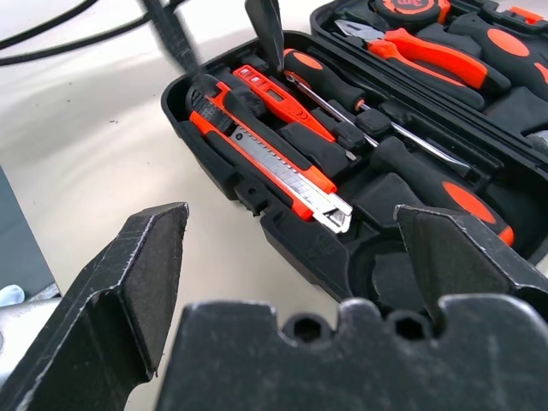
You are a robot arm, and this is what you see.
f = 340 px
The direct distance between the surface at (522, 390) and the surface at (280, 75) works out to twenty-six centimetres.
Of the surface at (321, 287) and the surface at (533, 78), the more remote from the camera is the surface at (533, 78).
The surface at (321, 287) lies at a distance from the surface at (115, 261) of about thirteen centimetres.
